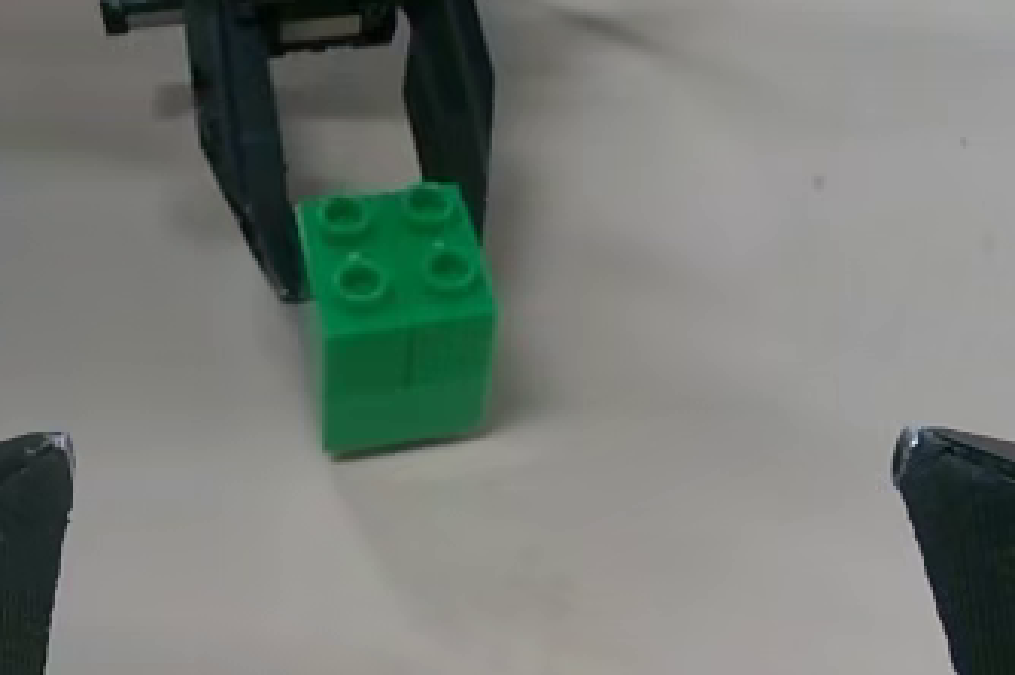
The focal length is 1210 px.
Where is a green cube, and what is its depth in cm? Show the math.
Location: (399, 278)
Edges: (388, 194), (416, 438)
Size in the image = √((416 − 388)² + (438 − 194)²) = 246 px
Actual size ≈ 4.5 cm
Distance = focal length × actual size ÷ size in the image = 1210 × 4.5 ÷ 246 = 22.1 cm
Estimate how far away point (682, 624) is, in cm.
20.5
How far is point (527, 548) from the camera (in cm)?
21.4
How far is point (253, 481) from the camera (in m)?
0.22
